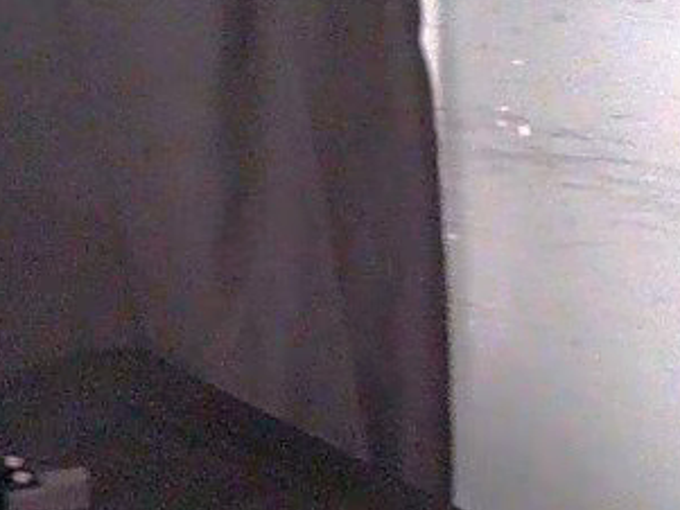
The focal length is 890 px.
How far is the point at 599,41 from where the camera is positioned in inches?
28.99

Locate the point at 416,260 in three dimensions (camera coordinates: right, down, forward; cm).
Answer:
(7.6, 0.7, 87.7)

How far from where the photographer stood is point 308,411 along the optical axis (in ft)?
3.078

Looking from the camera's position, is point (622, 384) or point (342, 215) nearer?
point (622, 384)

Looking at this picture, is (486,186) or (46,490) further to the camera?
(486,186)

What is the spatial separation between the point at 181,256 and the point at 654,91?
1.471 feet

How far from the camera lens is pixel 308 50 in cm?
83.4

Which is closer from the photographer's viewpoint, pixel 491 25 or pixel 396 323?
pixel 491 25

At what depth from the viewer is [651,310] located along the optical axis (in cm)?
76.0

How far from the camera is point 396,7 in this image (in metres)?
0.822

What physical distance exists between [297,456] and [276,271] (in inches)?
11.55

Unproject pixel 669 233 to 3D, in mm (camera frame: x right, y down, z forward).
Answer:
(271, -17, 731)

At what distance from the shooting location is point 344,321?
916 millimetres

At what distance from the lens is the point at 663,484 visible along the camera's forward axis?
0.790 metres

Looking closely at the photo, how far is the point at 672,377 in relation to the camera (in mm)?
759

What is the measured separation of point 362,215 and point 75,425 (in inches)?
13.34

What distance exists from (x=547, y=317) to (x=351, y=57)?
0.306 meters

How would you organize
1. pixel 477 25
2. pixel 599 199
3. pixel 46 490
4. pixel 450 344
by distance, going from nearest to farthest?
pixel 46 490, pixel 599 199, pixel 477 25, pixel 450 344

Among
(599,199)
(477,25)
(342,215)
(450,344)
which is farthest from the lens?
(450,344)

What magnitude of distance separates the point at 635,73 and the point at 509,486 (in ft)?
1.471

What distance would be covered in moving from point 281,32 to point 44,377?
382mm

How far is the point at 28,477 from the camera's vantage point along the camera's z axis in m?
0.384

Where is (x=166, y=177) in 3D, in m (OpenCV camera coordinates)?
(-0.161, -0.071, 0.834)
